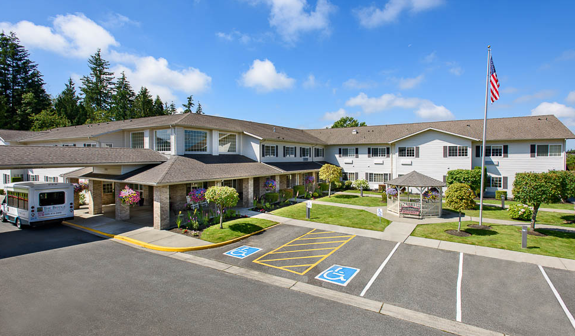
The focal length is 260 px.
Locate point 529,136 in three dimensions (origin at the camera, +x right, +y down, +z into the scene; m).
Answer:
(24.47, -3.19, 26.48)

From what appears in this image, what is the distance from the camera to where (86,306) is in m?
7.57

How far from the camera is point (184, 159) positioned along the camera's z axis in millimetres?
20016

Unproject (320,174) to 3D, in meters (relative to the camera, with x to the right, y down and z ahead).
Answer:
(3.59, 0.69, 28.95)

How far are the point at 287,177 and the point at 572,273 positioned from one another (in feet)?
73.1

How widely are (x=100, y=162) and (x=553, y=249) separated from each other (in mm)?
25259

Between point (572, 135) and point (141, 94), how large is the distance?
61.3 m

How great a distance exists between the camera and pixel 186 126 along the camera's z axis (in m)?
21.0

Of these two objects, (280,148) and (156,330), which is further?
(280,148)

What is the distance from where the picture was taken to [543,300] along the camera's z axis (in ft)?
26.9

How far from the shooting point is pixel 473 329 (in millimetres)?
6855

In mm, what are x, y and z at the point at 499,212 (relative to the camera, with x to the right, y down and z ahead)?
(17029, 3544, 21109)

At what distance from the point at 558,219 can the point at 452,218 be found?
7215 mm

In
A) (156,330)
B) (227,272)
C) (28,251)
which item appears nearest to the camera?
(156,330)

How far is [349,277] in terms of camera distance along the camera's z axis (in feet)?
32.4

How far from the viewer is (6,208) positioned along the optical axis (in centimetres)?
1709

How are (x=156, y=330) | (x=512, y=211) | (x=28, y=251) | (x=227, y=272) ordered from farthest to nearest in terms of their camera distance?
(x=512, y=211), (x=28, y=251), (x=227, y=272), (x=156, y=330)

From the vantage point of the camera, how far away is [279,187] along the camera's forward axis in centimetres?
2683

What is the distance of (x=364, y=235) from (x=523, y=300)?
758 centimetres

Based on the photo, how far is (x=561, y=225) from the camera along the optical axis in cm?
1716

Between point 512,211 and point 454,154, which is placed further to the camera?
point 454,154

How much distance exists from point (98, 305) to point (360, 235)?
40.3ft
